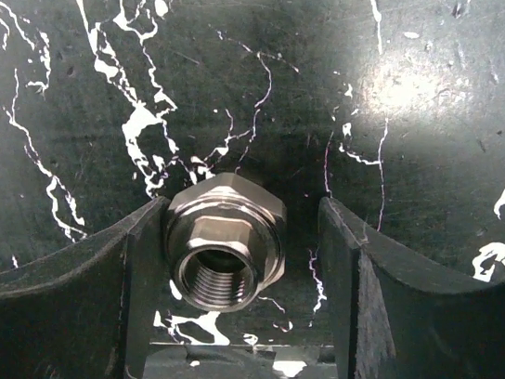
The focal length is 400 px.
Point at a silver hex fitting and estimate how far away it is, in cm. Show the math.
Position in the image: (224, 232)
Edge pixels: (164, 241), (282, 243)
Apparent span = sqrt((282 - 164)**2 + (243 - 241)**2) = 118 px
Real span ~ 3.7 cm
Depth = focal length * real span / apparent span = 400 * 3.7 / 118 = 12.5 cm
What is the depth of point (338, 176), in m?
0.147
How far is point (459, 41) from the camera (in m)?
0.126
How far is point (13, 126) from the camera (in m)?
0.146
